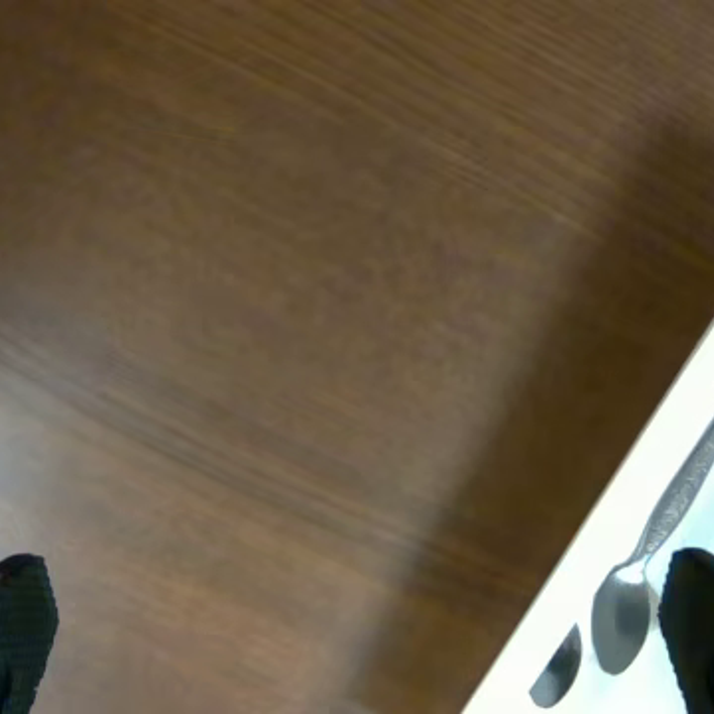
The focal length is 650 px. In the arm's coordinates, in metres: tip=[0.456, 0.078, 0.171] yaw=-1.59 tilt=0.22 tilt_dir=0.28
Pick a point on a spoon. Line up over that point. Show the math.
Spoon: pixel (623, 597)
Where the gripper would land: (391, 335)
Error right in the image ≈ 0.107 m
Error up in the image ≈ -0.120 m
Image right, in the arm's axes = (cos(yaw), sin(yaw)) = (cos(-1.59), sin(-1.59)) = (-0.019, -1.000)
Image up, in the arm's axes = (-sin(yaw), cos(yaw)) = (1.000, -0.019)
Move = error right · image right + error up · image up = 0.107 · (-0.019, -1.000) + (-0.120) · (1.000, -0.019) = (-0.122, -0.105) m
New position = tip + move = (0.456, 0.078) + (-0.122, -0.105) = (0.334, -0.027) m
Distance to move = √((-0.122)² + (-0.105)²) = 0.161 m
Already lined up (within 0.02 m)? 0.161 ≥ 0.02, so no
